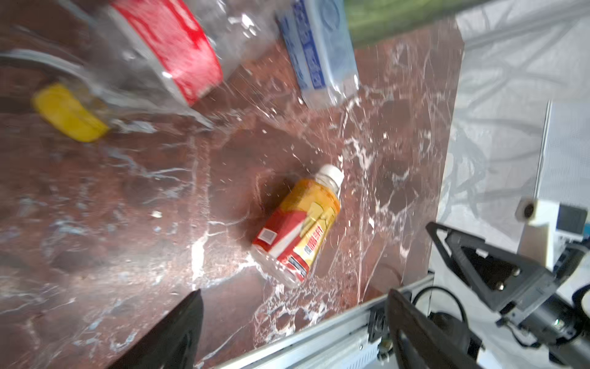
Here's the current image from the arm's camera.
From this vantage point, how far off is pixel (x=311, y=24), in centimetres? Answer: Depth: 19.3 cm.
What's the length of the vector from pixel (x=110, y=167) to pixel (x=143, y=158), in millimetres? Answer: 20 mm or so.
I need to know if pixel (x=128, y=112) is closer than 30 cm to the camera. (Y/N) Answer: Y
